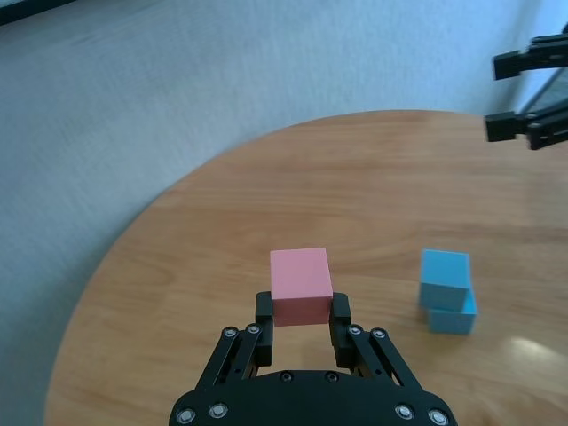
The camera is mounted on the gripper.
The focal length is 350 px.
depth to the spot at pixel 234,374: 12cm.
pink block position in the image: 301,286
camera proximity the spot at pixel 27,366 vs the spot at pixel 430,360: The spot at pixel 430,360.
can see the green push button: NO.
